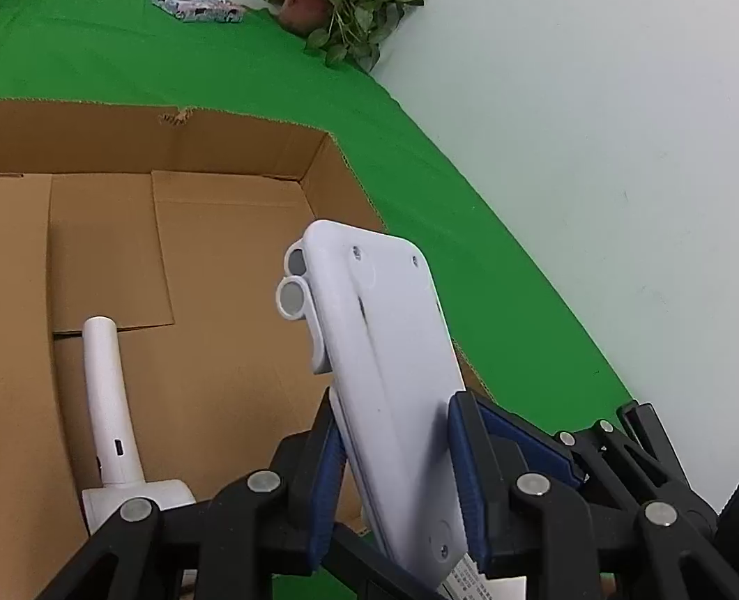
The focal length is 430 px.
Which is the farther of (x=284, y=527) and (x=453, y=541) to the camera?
(x=453, y=541)

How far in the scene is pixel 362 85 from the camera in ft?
2.845

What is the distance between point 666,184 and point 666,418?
1.220 feet

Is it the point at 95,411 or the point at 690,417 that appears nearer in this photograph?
the point at 95,411

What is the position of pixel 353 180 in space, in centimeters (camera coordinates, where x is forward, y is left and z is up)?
(39.8, 1.6, 11.3)

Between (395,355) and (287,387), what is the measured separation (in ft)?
0.670

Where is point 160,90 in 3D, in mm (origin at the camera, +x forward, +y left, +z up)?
(472, 283, 273)

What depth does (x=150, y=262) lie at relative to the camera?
0.307 meters

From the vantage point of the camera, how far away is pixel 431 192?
663 mm

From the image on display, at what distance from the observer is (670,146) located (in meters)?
0.506

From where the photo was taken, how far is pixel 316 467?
0.086m

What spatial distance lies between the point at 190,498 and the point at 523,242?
2.270 ft

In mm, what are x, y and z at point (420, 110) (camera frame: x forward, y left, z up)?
(880, -107, 419)

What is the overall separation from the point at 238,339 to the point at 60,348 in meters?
0.133

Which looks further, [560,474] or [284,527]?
[560,474]

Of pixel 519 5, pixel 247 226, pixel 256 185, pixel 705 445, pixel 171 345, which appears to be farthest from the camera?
pixel 519 5

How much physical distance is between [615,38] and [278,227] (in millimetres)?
632

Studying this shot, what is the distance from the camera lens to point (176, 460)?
0.748 ft

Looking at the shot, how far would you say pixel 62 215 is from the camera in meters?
0.282

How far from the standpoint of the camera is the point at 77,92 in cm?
38.5

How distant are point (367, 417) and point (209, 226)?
1.018 feet

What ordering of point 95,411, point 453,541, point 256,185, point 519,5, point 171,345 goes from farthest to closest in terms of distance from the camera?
point 519,5 > point 256,185 > point 171,345 > point 95,411 > point 453,541

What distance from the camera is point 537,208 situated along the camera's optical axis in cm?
70.2
